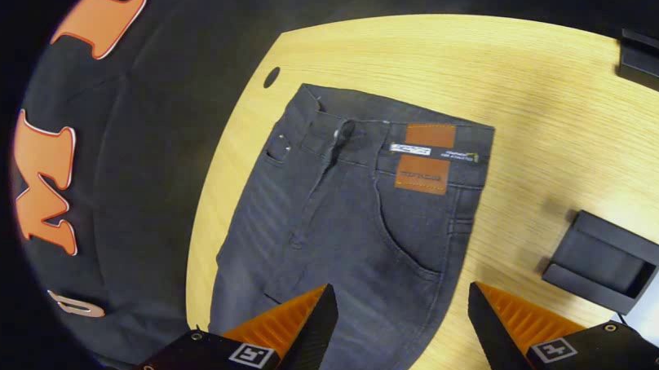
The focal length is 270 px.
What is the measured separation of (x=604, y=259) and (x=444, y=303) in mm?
122

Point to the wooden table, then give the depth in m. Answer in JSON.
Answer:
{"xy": [563, 125], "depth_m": 0.127}

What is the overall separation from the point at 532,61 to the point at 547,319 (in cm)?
22.4

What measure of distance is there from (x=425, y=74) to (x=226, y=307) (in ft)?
1.790

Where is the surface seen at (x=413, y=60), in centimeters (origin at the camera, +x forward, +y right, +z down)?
(24.8, 8.6, -15.7)

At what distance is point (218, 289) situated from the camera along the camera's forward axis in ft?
1.546

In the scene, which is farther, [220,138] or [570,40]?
[220,138]

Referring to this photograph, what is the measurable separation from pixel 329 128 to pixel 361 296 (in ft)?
0.648

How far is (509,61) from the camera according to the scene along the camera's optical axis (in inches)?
6.54

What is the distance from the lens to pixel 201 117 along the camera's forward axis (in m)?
0.584

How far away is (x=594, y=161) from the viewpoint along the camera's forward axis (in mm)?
107

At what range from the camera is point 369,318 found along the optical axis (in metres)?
0.201

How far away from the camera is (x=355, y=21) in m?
0.358

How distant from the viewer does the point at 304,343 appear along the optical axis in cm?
9.2

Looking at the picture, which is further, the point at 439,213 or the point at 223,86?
the point at 223,86

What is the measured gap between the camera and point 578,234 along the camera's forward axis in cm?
10.1

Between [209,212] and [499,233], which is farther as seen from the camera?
[209,212]

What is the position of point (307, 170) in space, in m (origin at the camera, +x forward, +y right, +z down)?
(0.306, -0.027, -0.019)
